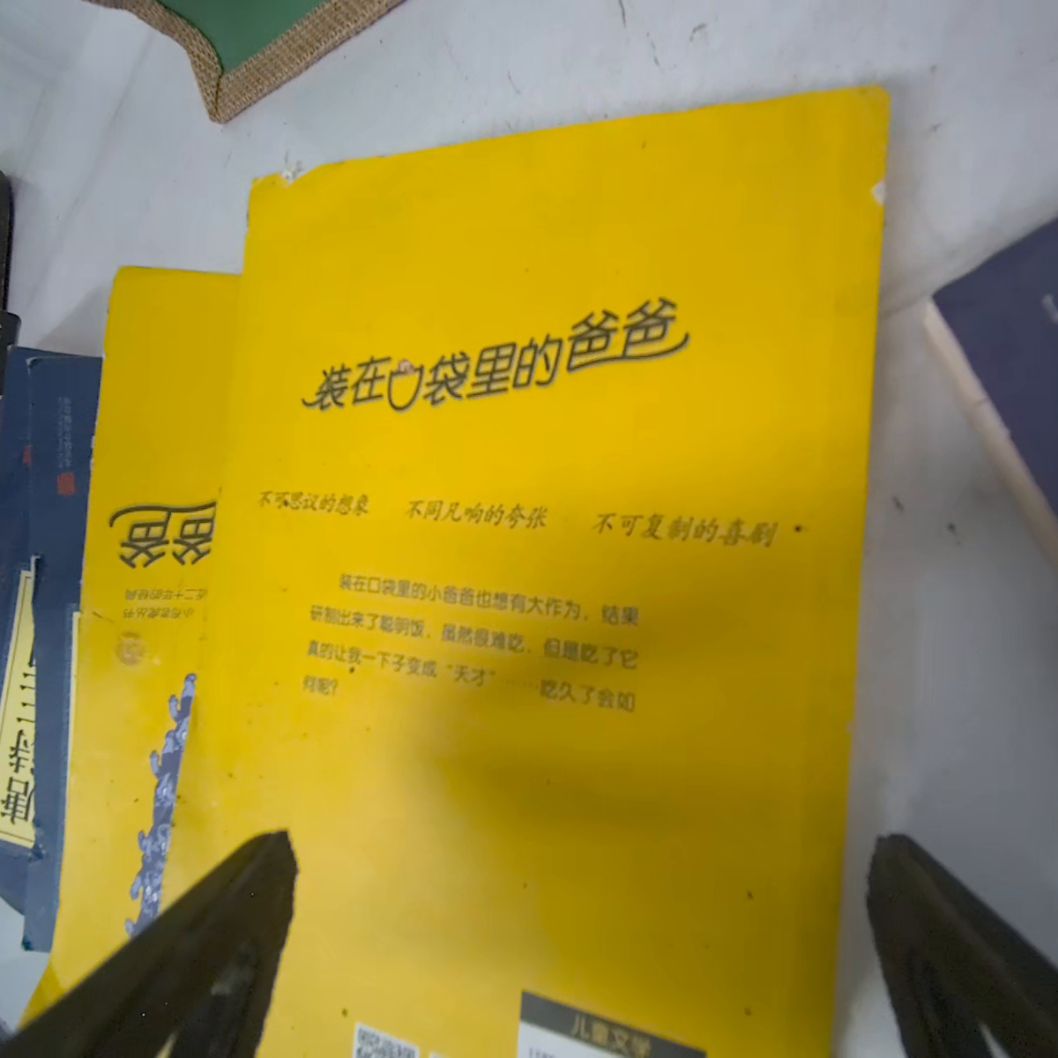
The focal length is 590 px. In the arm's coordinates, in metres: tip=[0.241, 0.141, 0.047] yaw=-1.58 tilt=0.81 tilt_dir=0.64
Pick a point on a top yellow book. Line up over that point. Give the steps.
Top yellow book: pixel (563, 458)
Going straight down, the gripper lands at: (606, 852)
Offset right in the image: about -0.007 m
Offset up in the image: about 0.064 m
Image right, in the arm's axes = (cos(yaw), sin(yaw)) = (cos(-1.58), sin(-1.58)) = (-0.009, -1.000)
Image up, in the arm's axes = (-sin(yaw), cos(yaw)) = (1.000, -0.009)
Move = offset right * image right + offset up * image up = -0.007 * (-0.009, -1.000) + 0.064 * (1.000, -0.009) = (0.064, 0.006) m
New position = tip + move = (0.241, 0.141) + (0.064, 0.006) = (0.305, 0.147) m
Distance to move = sqrt(0.064^2 + 0.006^2) = 0.064 m
Lined up already (within 0.02 m)? 0.064 >= 0.02, so no
